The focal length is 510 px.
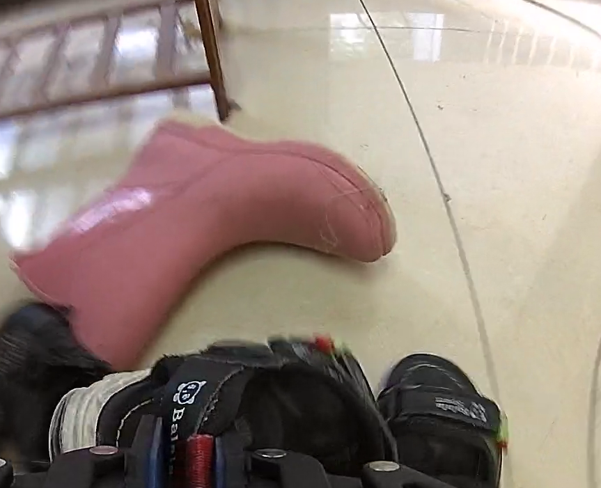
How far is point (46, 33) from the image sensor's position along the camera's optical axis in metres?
0.59

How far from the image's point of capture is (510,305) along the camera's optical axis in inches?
14.46

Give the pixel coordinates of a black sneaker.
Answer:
(258, 392)

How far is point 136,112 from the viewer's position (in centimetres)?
53.0

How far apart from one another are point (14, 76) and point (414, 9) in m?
0.53

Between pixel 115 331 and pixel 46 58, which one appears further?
pixel 46 58

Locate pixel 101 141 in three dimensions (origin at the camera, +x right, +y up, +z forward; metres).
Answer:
(-0.200, 0.110, 0.501)

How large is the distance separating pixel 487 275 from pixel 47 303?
13.00 inches

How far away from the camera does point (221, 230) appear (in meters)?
0.36

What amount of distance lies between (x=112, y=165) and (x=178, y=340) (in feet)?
0.70

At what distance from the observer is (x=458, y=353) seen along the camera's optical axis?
1.129 ft

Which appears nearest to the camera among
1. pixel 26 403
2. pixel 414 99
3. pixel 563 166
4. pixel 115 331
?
pixel 26 403

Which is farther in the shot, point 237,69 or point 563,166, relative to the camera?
point 237,69

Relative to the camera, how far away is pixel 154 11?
605 mm

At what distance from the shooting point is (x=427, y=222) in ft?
1.37

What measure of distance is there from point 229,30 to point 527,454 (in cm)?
58.0

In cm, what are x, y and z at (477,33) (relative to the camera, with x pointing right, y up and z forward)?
(24.5, 27.8, 62.2)

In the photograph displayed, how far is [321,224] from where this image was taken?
34.2 cm
